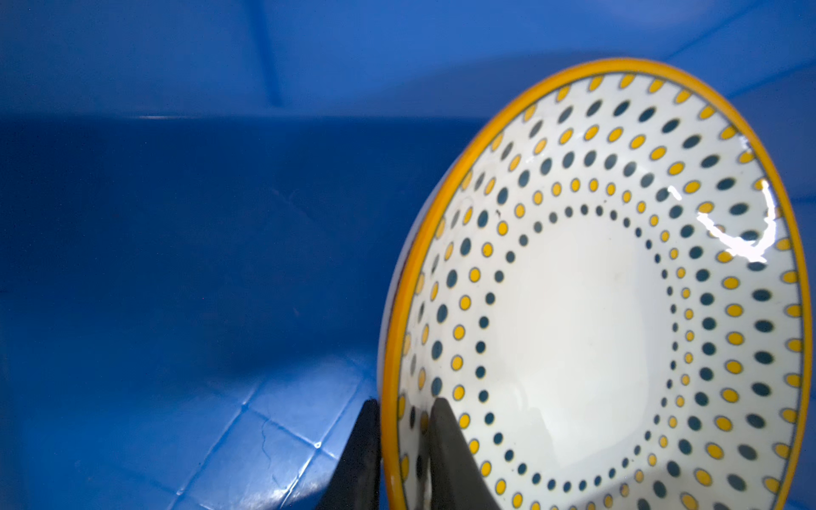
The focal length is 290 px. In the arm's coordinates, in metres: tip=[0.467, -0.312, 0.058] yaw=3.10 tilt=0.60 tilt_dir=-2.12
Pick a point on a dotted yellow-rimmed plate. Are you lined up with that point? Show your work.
Dotted yellow-rimmed plate: at (583, 330)
Going straight down, the gripper lands at: (402, 420)
Gap right in the picture ≈ 0.092 m
Gap up in the picture ≈ 0.020 m
Picture right, in the arm's axes = (cos(yaw), sin(yaw)) = (cos(3.10), sin(3.10)) = (-0.999, 0.042)
Picture up, in the arm's axes = (-sin(yaw), cos(yaw)) = (-0.042, -0.999)
Move = gap right · picture right + gap up · picture up = 0.092 · (-0.999, 0.042) + 0.020 · (-0.042, -0.999) = (-0.093, -0.016) m
Target = tip + move = (0.467, -0.312) + (-0.093, -0.016) = (0.374, -0.328) m
Length of the move = √((-0.093)² + (-0.016)²) = 0.094 m
Lined up (within 0.02 m)? 0.094 ≥ 0.02, so no
